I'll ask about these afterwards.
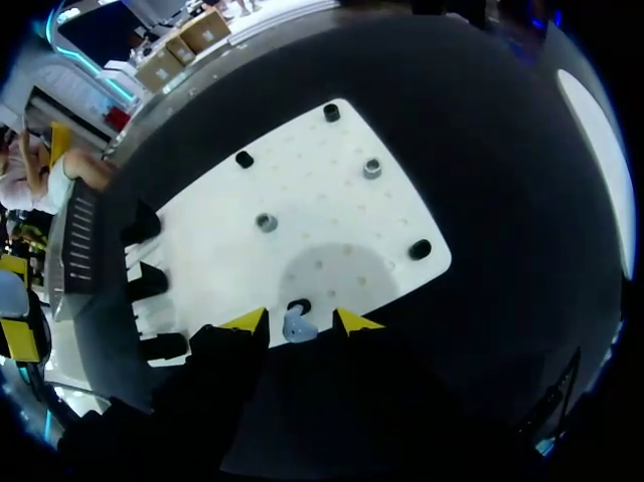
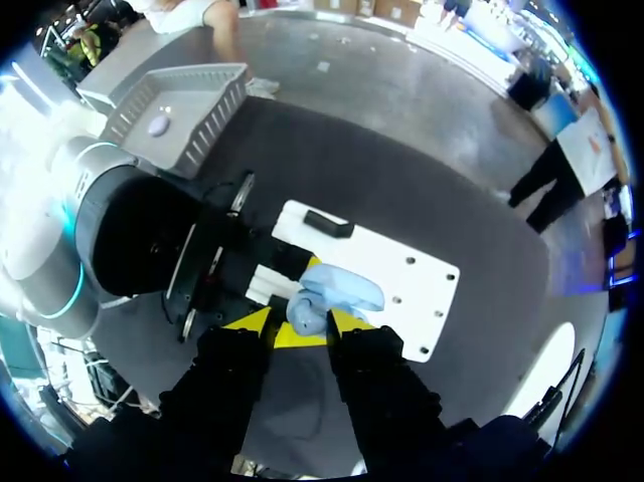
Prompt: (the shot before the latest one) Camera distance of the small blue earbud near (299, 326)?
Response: Its depth is about 0.097 metres.

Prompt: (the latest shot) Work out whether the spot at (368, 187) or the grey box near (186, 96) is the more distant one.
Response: My answer is the grey box near (186, 96).

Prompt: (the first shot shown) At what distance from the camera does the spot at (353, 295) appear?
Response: The spot at (353, 295) sits about 0.121 metres away.

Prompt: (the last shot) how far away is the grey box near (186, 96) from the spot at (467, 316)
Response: It's about 0.732 metres.

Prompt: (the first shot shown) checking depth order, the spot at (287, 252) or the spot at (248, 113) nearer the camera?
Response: The spot at (287, 252).

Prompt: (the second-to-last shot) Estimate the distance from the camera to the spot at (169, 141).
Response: It's 0.223 metres away.

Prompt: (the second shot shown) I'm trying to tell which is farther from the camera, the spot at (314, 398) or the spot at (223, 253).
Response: The spot at (314, 398).

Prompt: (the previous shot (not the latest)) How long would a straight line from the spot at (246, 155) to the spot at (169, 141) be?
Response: About 0.168 metres.

